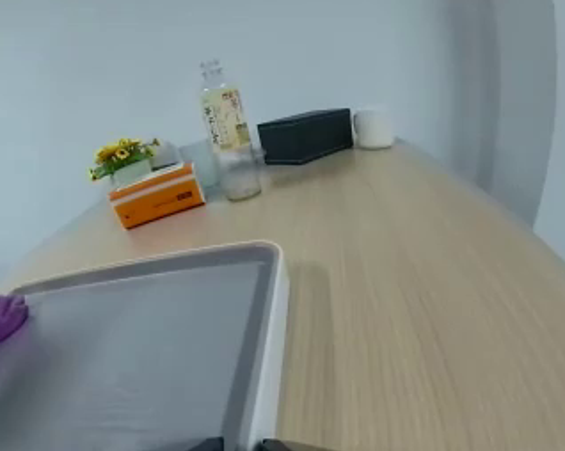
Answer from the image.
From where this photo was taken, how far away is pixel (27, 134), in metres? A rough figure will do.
Roughly 0.83 m
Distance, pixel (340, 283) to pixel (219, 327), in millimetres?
Roughly 102 mm
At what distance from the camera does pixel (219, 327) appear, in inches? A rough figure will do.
Roughly 6 in
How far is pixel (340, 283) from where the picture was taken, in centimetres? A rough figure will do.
Roughly 21 cm
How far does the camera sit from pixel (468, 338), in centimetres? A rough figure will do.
Roughly 14 cm
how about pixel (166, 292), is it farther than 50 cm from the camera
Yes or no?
No
